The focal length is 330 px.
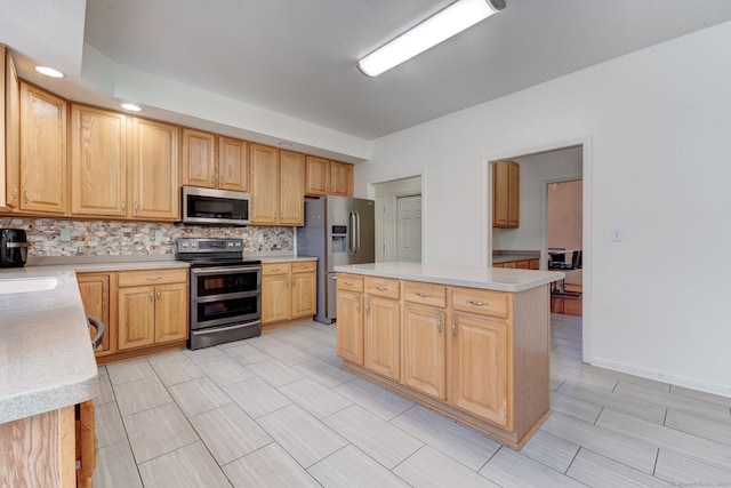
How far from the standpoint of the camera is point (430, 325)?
6.88ft

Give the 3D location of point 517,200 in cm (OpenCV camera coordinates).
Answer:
(256, -73, 550)

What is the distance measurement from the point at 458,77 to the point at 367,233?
235cm

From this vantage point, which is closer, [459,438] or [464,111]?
[459,438]

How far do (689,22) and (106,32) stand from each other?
4131mm

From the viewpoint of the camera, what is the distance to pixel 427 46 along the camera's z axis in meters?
2.36

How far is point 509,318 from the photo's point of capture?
1.72m

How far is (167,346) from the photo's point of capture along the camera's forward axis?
325 centimetres

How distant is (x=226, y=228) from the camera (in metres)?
4.10

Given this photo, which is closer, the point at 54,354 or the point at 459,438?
the point at 54,354

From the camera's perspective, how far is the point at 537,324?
196 cm

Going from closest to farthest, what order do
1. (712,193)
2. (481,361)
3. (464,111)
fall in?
1. (481,361)
2. (712,193)
3. (464,111)

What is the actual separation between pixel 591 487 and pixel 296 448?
4.68ft

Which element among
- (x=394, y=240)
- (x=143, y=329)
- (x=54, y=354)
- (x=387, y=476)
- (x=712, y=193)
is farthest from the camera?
(x=394, y=240)

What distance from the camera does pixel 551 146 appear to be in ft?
10.2

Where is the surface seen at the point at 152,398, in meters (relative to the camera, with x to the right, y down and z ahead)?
(-1.50, 1.09, 2.30)

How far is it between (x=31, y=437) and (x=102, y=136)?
3.37m

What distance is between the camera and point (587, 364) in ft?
9.51

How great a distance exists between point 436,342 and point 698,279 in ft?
6.82

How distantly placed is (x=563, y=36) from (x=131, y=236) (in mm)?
4300

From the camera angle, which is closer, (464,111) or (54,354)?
(54,354)

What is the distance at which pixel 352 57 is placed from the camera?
2.70 m

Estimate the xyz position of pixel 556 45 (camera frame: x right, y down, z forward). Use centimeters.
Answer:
(148, -154, 253)
